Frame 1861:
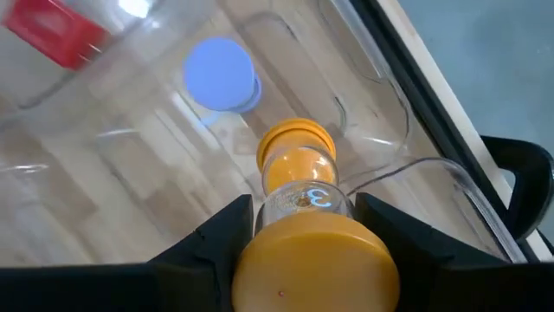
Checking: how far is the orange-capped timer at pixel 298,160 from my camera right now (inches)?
Seen from the camera, the orange-capped timer at pixel 298,160 lies at a depth of 4.8 inches.

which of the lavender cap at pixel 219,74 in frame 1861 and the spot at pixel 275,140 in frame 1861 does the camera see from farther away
Ranking the lavender cap at pixel 219,74 in frame 1861 and the spot at pixel 275,140 in frame 1861 by depth, the farther comes out as the lavender cap at pixel 219,74 in frame 1861.

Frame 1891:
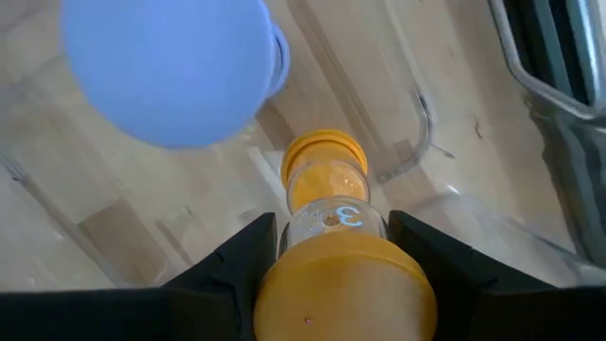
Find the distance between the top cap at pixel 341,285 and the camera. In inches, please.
The distance from the camera to the top cap at pixel 341,285 is 2.4 inches.

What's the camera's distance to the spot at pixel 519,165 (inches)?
The range from the camera to the spot at pixel 519,165 is 7.0 inches.

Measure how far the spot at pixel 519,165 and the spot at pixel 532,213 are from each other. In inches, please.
The direct distance between the spot at pixel 519,165 and the spot at pixel 532,213 works out to 1.4 inches.

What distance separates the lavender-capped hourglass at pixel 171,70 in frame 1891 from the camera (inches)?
From the lens, the lavender-capped hourglass at pixel 171,70 in frame 1891 is about 2.4 inches away.

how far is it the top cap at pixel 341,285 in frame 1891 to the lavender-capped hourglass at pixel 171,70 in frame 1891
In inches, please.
The real-world distance between the top cap at pixel 341,285 in frame 1891 and the lavender-capped hourglass at pixel 171,70 in frame 1891 is approximately 2.1 inches.

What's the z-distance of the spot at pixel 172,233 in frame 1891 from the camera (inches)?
By my estimate, the spot at pixel 172,233 in frame 1891 is 7.5 inches from the camera.

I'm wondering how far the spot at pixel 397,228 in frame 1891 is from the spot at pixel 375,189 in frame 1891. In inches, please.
Measured in 3D, the distance from the spot at pixel 375,189 in frame 1891 to the spot at pixel 397,228 in frame 1891 is 3.5 inches.

